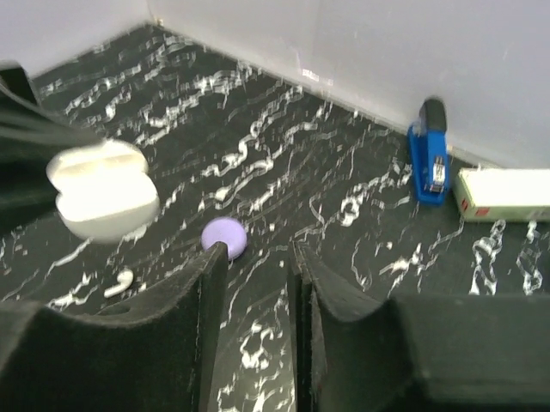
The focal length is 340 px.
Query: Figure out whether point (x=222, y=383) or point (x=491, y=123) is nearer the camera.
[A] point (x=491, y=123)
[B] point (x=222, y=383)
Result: [B] point (x=222, y=383)
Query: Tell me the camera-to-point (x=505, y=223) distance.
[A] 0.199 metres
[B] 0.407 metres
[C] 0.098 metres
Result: [B] 0.407 metres
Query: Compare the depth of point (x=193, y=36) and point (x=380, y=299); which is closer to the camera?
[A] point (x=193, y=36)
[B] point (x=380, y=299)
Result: [B] point (x=380, y=299)
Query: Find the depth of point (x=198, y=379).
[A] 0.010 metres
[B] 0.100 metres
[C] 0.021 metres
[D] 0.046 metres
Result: [B] 0.100 metres
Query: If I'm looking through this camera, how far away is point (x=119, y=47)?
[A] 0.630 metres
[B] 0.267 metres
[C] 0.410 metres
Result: [A] 0.630 metres
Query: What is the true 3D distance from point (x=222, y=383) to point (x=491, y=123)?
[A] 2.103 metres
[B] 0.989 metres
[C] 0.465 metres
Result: [C] 0.465 metres
